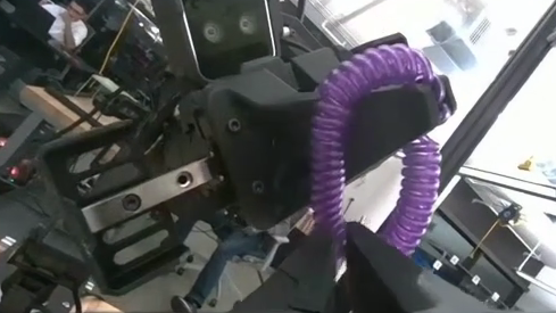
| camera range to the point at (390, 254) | 8 centimetres |
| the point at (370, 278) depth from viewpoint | 8 centimetres |
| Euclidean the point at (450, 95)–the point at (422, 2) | 359 centimetres |
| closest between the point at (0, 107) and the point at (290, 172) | the point at (290, 172) |
